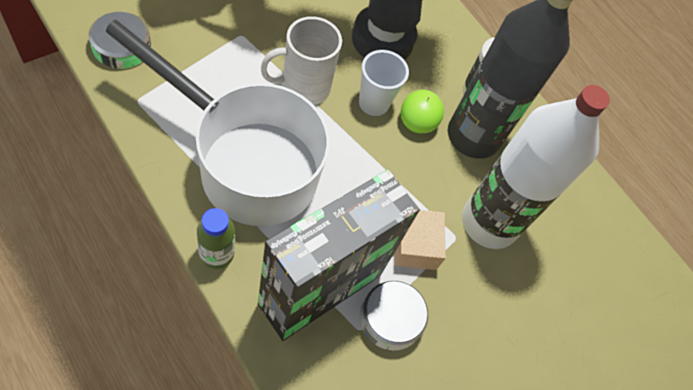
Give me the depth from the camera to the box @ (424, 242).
about 34.3 inches
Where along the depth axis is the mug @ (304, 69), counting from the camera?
about 36.2 inches
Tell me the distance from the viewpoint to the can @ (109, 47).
about 37.2 inches
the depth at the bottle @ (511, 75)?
about 32.6 inches
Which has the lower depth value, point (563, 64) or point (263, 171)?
point (263, 171)
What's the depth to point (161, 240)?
about 68.3 inches
